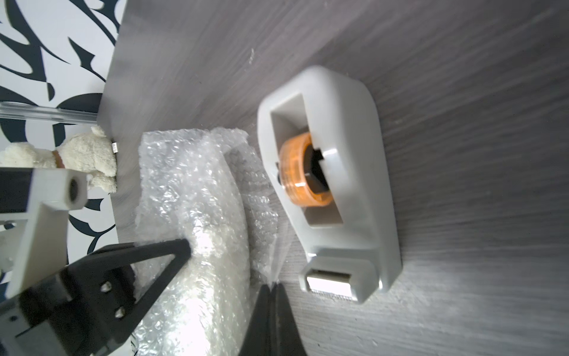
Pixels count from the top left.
Looking at the spot at pixel 64,277 and the spot at pixel 450,153, the camera sits closer to the spot at pixel 450,153.
Looking at the spot at pixel 437,120 and the spot at pixel 120,105, the camera sits closer to the spot at pixel 437,120.
Looking at the spot at pixel 427,159 and the spot at pixel 139,58, the camera sits closer to the spot at pixel 427,159.
Seen from the camera, the spot at pixel 438,46 lies at a depth of 9.8 centimeters.
distance from the spot at pixel 120,105 to the spot at pixel 450,153 is roughly 69.7 centimeters
